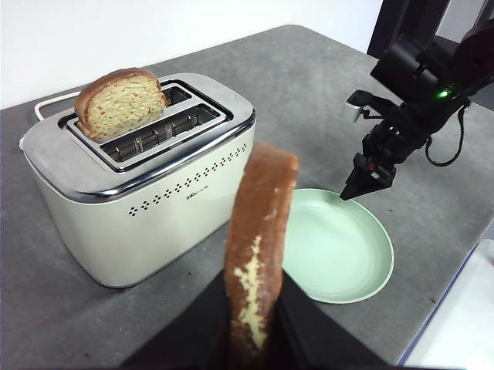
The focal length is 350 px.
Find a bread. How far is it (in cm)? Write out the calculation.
Location: (117, 103)
Edges: (79, 120), (159, 84)
Span in pixels = sqrt((159 - 79)^2 + (120 - 84)^2) = 88 px
True span ≈ 10.0 cm
Distance from the camera = focal length * true span / span in pixels = 350 * 10.0 / 88 = 39.8 cm
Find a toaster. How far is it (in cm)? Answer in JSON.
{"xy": [133, 200], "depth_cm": 34.2}
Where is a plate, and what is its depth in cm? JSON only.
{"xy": [338, 257], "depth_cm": 51.8}
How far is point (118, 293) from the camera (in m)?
0.445
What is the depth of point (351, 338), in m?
0.074
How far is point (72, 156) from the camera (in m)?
0.348
